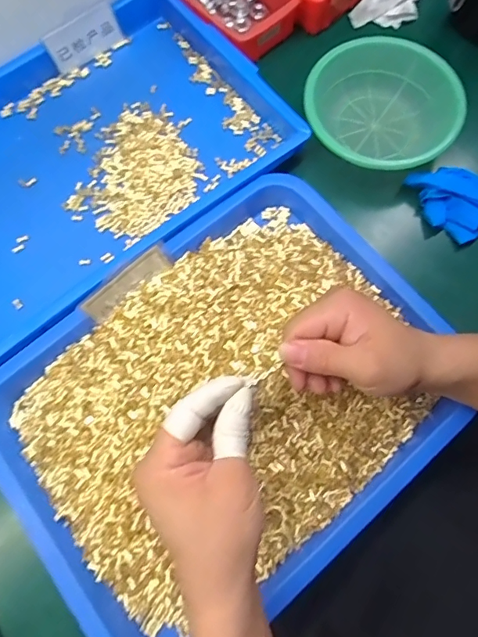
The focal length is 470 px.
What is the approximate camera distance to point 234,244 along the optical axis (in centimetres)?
48.4

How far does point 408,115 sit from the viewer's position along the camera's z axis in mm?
500

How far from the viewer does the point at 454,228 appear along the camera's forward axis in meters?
0.467

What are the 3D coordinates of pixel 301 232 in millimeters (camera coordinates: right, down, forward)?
(66, -92, 480)

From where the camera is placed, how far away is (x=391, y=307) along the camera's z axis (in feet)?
1.473

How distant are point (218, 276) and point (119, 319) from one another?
10.3 centimetres

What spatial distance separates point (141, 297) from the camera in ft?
1.491

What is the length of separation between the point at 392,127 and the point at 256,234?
0.672 feet

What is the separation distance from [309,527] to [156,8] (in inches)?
23.05

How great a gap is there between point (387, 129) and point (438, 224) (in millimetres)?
130

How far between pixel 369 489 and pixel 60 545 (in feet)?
0.843

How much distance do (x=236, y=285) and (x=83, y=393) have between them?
0.169 meters

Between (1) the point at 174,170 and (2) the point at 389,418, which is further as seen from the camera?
(1) the point at 174,170

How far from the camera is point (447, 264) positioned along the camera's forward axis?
1.565ft

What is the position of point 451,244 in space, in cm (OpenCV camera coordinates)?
(22.3, -7.9, 47.6)

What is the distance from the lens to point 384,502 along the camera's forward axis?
0.403 meters

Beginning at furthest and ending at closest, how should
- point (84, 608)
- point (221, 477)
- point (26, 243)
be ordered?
point (26, 243), point (84, 608), point (221, 477)

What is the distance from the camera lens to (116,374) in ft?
1.449

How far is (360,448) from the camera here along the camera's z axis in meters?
0.421

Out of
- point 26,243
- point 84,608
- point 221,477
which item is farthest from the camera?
point 26,243

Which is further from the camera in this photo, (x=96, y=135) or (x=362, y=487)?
(x=96, y=135)

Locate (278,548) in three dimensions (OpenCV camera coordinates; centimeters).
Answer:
(3.3, 18.4, 40.9)

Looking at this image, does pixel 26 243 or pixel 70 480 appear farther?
pixel 26 243
